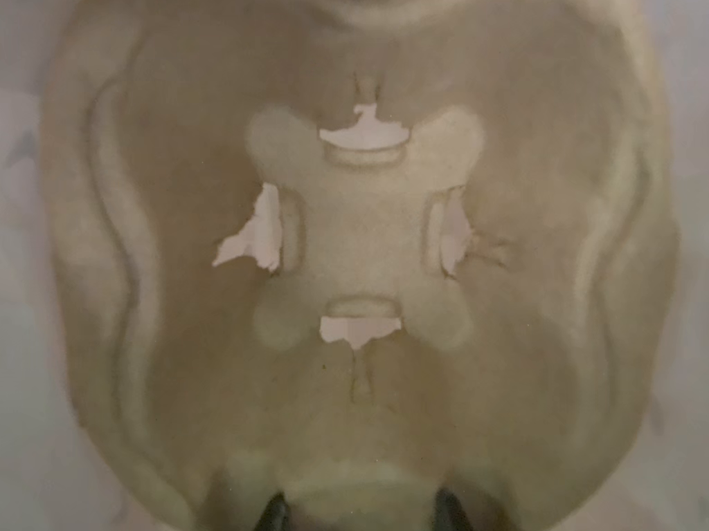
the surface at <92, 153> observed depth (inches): 3
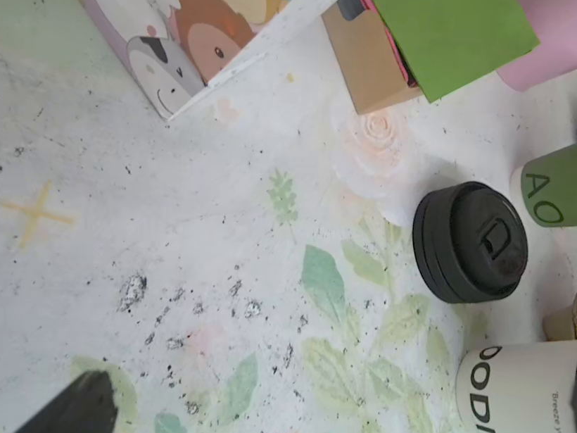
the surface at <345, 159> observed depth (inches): 14
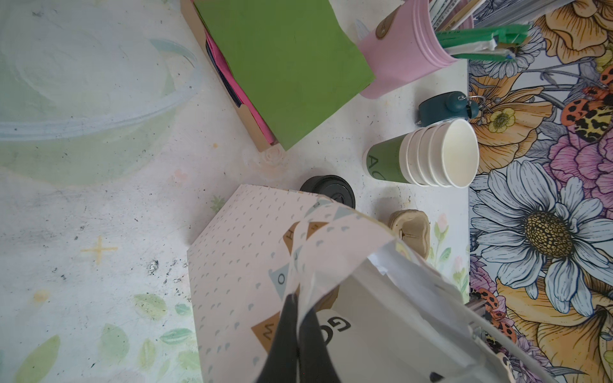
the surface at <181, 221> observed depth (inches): 11
